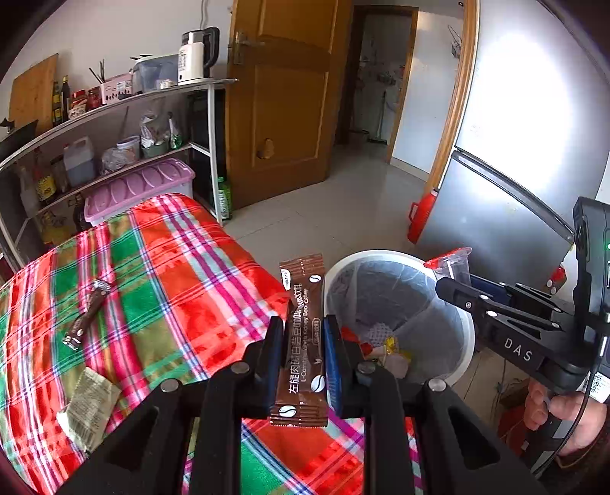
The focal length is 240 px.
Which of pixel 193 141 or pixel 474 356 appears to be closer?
pixel 474 356

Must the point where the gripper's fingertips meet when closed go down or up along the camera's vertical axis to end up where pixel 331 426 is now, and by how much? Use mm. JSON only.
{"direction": "down", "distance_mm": 89}

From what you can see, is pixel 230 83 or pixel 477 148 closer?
pixel 477 148

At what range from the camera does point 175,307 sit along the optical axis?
206 millimetres

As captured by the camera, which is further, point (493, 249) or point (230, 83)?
point (230, 83)

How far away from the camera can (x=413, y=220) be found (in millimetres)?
1158

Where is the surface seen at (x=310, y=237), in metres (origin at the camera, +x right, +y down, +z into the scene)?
(0.047, -0.124, 1.168)

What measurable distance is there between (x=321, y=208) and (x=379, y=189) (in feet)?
2.133

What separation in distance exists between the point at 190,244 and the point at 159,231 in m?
0.064

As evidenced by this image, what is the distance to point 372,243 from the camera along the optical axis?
1.192m

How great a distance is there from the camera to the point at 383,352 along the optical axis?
1.182ft

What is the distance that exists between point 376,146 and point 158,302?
3331 millimetres

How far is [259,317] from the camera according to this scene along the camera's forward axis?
0.211 meters

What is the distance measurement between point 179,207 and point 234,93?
0.862 metres

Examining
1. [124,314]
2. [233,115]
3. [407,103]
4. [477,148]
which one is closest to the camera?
[124,314]

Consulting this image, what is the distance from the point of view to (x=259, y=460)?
4.70 inches

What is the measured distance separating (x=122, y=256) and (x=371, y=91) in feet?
11.856

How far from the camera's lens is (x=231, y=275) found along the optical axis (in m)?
0.245

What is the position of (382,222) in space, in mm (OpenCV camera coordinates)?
(494, -242, 1359)

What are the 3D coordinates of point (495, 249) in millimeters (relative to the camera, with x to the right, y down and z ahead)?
(587, -38, 529)

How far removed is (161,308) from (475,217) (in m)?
0.768

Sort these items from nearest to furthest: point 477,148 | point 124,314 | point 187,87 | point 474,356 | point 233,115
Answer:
point 124,314 → point 477,148 → point 187,87 → point 474,356 → point 233,115

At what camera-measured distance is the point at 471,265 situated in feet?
2.022

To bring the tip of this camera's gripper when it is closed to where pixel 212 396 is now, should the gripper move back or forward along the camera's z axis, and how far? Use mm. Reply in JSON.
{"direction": "back", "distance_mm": 72}

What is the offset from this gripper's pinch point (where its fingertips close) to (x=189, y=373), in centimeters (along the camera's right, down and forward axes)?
(-9.2, 5.7, 3.1)

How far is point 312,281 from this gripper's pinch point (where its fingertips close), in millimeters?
25

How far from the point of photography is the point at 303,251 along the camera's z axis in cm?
108.7
